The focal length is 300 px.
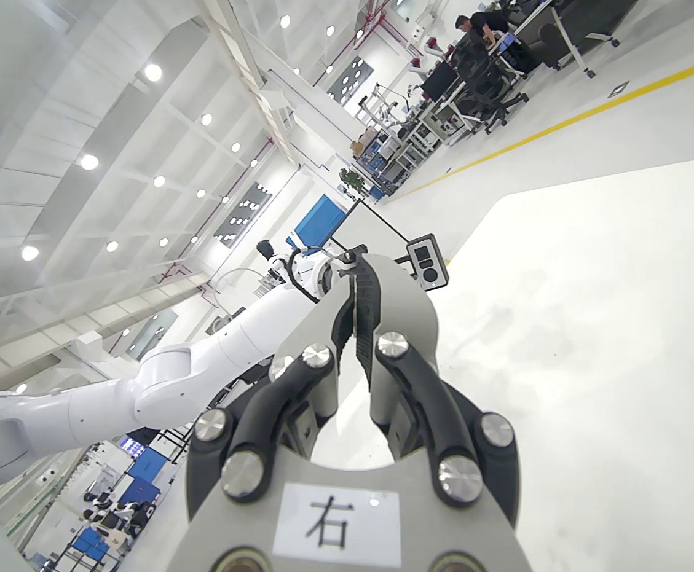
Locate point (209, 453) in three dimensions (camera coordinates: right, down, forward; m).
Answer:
(-0.031, 0.039, 0.067)

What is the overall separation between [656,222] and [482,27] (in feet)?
16.04

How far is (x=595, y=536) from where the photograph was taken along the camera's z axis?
0.18 meters

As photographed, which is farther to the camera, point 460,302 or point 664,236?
point 460,302

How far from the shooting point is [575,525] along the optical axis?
0.640ft

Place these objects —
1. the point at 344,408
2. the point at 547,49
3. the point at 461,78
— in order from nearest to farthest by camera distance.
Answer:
the point at 344,408 → the point at 547,49 → the point at 461,78

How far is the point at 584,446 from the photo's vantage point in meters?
0.22

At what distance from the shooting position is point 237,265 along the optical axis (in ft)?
20.72

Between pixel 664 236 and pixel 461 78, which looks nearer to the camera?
pixel 664 236

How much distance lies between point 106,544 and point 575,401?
661.4 cm

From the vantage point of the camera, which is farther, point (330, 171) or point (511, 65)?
point (330, 171)

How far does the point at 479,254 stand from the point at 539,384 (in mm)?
305

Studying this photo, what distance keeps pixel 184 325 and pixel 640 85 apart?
7.28 m

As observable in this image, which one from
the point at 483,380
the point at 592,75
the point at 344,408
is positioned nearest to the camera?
the point at 483,380

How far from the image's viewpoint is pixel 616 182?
0.36 meters

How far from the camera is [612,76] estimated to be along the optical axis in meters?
2.02

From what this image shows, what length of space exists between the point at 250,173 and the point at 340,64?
3139 mm

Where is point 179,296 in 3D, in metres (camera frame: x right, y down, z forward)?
(-3.606, 0.208, 6.264)

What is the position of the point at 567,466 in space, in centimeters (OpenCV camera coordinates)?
(17.3, 14.1, 22.5)

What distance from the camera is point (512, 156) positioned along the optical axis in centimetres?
276.8

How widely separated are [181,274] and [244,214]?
196.9 centimetres

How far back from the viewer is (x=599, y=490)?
0.644ft

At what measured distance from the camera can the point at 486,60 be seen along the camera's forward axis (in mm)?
3680
